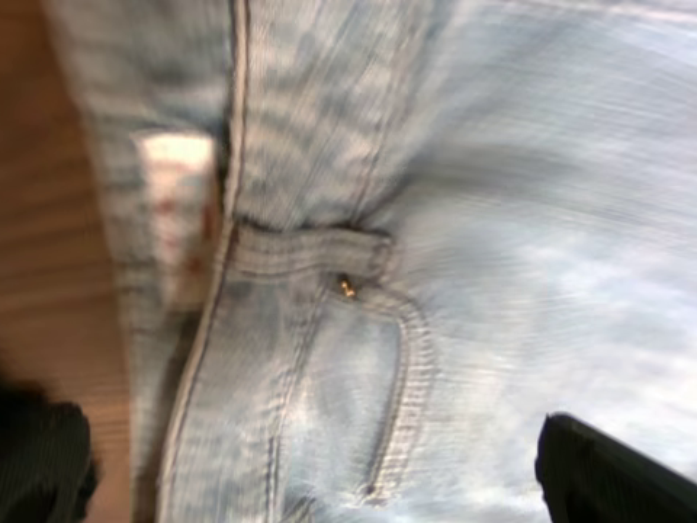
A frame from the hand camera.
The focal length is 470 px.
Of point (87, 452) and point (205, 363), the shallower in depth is point (87, 452).
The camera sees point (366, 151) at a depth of 136mm.
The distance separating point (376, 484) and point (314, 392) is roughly 78mm.
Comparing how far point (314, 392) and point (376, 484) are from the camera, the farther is point (376, 484).
